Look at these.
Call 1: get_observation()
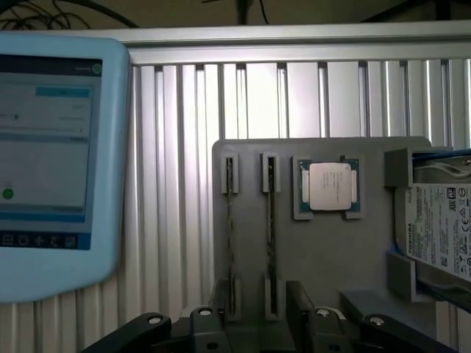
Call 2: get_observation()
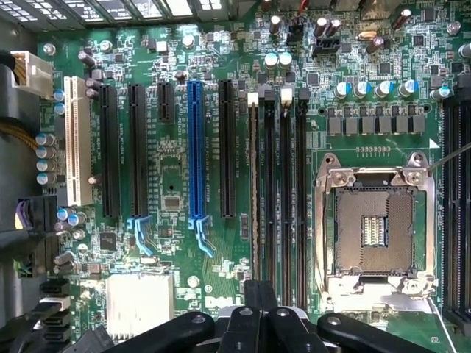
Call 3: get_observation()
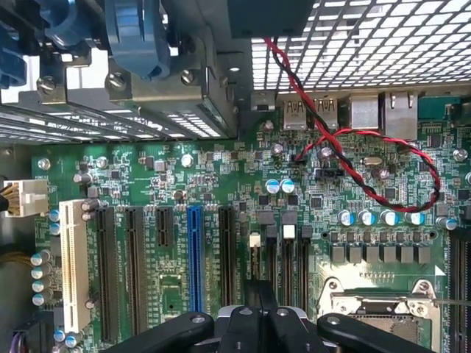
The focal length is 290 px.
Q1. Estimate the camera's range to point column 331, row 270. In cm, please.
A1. approximately 18.7 centimeters

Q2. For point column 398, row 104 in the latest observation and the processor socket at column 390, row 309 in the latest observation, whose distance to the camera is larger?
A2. the processor socket at column 390, row 309 in the latest observation

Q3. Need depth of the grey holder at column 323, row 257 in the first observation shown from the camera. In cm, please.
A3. approximately 27.0 centimeters

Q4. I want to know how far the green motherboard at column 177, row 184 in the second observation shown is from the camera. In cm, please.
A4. approximately 20.1 centimeters

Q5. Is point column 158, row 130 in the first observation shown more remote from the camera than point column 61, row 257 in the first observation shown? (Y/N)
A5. Y

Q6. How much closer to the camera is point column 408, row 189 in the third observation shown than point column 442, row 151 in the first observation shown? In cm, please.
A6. 4.3 centimeters

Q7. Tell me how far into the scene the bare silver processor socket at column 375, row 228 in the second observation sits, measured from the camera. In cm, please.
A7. approximately 19.0 centimeters

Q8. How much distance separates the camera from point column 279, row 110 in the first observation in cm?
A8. approximately 28.2 centimeters

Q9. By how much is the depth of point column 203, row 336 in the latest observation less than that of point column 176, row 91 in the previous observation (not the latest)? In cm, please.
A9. 11.2 centimeters

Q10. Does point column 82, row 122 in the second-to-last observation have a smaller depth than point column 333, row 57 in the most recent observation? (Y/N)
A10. N

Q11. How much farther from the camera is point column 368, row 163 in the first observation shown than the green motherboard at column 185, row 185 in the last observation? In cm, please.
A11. 7.9 centimeters

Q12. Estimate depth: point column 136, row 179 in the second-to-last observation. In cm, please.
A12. approximately 19.8 centimeters

